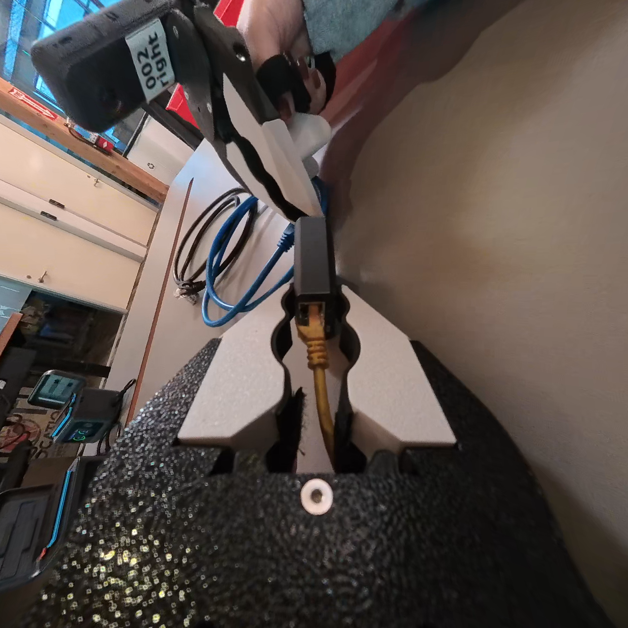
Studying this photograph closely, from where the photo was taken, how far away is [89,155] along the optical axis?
9.166ft

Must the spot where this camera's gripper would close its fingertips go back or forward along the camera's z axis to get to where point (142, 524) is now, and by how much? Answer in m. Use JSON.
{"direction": "back", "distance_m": 0.105}

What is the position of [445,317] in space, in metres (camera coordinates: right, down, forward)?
(0.061, 0.001, 0.122)

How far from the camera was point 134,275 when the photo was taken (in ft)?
13.143

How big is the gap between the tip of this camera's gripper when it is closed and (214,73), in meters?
0.150

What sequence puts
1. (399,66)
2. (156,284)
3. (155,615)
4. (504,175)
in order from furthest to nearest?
(156,284) > (399,66) > (504,175) > (155,615)

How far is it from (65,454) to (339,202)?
3.998 metres

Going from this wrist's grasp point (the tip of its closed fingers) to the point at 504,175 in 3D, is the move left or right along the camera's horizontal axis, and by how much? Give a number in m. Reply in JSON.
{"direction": "right", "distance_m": 0.092}

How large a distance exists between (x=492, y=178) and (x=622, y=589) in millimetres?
152

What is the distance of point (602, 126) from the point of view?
10.7 centimetres

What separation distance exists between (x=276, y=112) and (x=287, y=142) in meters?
0.017

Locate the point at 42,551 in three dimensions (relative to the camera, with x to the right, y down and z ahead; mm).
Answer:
(-220, 193, 214)

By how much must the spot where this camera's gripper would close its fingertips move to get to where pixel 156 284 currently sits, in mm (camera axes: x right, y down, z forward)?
(-286, -37, 327)

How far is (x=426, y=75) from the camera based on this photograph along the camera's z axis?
0.190 meters

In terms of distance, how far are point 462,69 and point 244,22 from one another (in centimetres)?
14.6

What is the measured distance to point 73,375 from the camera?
355 mm

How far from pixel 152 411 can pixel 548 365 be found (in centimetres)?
12.7

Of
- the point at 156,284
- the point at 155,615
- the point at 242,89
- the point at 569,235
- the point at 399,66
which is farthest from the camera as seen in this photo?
the point at 156,284

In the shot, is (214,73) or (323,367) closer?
(323,367)

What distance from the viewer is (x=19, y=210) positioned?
126.87 inches

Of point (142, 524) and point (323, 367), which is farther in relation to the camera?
point (323, 367)

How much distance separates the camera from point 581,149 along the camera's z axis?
10.9cm

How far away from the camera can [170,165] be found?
12.763 feet

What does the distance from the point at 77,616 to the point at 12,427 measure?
3804 millimetres

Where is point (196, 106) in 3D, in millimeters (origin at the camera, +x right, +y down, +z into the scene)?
(-90, -159, 202)

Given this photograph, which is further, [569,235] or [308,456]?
[308,456]

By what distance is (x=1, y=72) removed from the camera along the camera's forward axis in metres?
3.606
